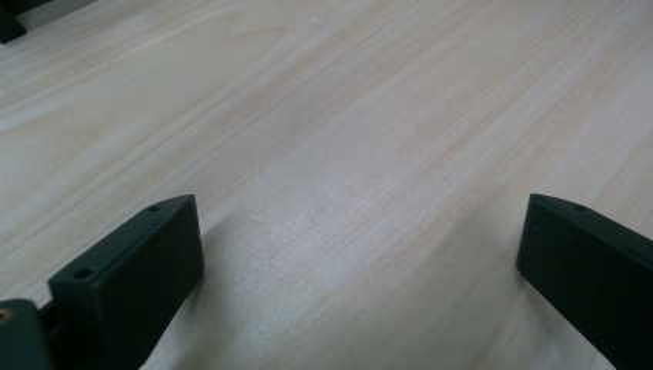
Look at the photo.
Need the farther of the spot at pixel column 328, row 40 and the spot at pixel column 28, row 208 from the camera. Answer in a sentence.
The spot at pixel column 328, row 40 is the farther one.
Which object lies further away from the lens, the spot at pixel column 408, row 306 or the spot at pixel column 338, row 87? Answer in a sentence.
The spot at pixel column 338, row 87 is further away.
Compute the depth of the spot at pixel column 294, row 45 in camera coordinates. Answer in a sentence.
It's about 11.2 cm away.
